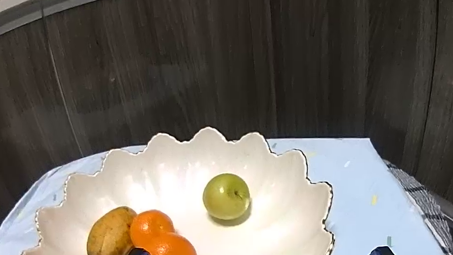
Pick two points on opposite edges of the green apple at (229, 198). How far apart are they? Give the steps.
Physical size ~ 4.8 cm
Opposite edges: (202, 198), (251, 198)
Size in pixels = 251 - 202 = 49 px
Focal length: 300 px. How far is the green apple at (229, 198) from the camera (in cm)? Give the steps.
Distance = focal length * physical size / size in pixels = 300 * 4.8 / 49 = 29.4 cm
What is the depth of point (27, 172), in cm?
46.0
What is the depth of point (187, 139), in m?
0.63
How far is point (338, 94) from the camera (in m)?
0.51
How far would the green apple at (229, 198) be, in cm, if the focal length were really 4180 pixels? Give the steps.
Distance = focal length * physical size / size in pixels = 4180 * 4.8 / 49 = 409.5 cm
